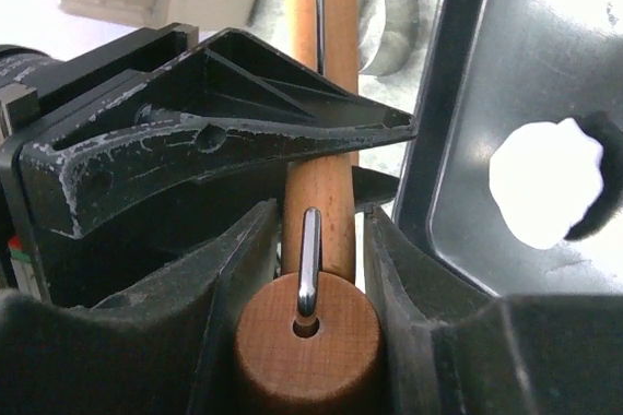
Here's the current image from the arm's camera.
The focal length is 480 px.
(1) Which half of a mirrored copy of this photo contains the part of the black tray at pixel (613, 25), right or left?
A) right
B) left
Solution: B
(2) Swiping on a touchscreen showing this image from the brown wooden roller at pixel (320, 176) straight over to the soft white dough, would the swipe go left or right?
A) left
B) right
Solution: B
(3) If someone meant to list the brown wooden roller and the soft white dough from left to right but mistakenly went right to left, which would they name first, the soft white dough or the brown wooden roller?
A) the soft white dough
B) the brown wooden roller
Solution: A
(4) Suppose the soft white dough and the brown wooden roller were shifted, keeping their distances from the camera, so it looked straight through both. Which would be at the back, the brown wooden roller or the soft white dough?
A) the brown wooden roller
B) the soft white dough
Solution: B
